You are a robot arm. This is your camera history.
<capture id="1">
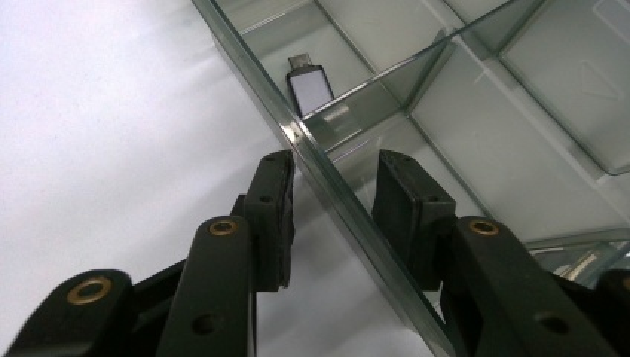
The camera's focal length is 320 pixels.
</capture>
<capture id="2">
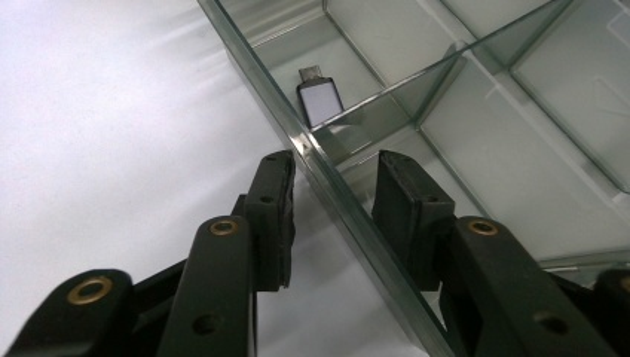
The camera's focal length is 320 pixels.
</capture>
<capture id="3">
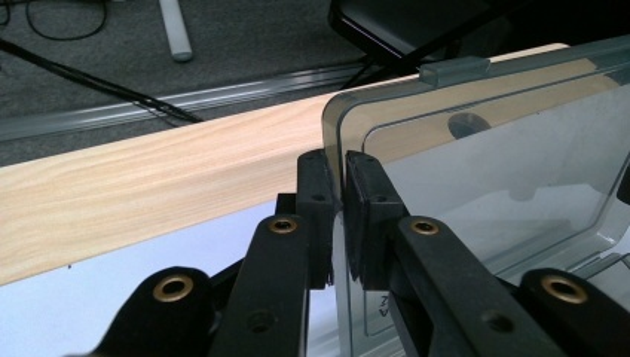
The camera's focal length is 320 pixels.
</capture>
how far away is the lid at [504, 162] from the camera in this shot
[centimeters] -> 17.4
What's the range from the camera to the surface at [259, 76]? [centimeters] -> 117.8
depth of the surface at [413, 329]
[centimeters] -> 6.8
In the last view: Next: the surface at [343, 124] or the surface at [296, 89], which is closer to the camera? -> surface at [343, 124]
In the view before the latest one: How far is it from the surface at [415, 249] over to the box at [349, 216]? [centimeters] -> 1.6
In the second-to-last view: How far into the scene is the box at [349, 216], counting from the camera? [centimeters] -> 7.3
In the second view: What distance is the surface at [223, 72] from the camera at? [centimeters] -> 12.9
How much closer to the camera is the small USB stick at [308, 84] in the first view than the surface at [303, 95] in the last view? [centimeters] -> 105.5
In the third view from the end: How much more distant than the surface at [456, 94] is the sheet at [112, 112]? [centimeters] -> 2.4
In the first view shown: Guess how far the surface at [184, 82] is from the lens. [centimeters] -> 12.3
